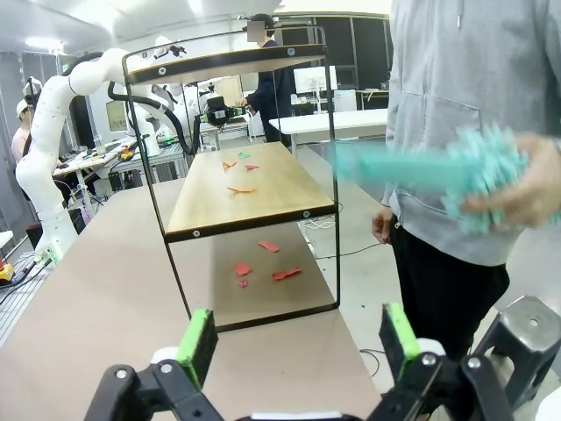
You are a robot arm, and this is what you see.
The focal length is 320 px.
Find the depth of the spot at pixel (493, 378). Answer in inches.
around 2.9 in
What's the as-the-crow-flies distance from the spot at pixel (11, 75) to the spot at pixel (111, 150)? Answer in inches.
around 80.7 in
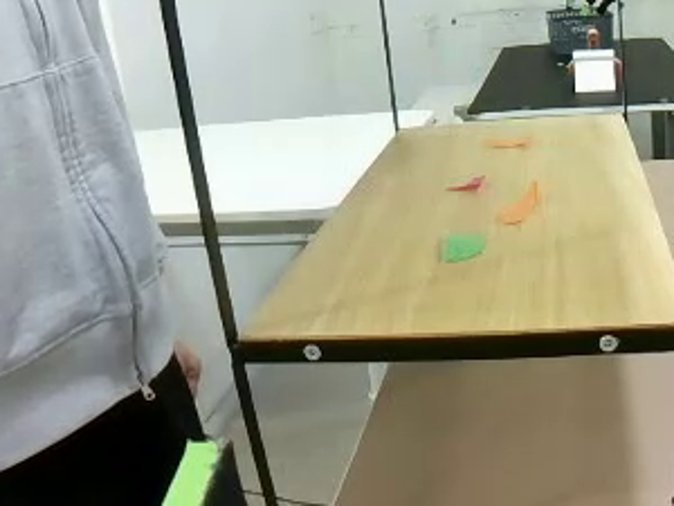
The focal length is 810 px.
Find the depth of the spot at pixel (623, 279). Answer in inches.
around 13.9 in
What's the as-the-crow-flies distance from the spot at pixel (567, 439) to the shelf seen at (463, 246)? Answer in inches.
around 6.8 in
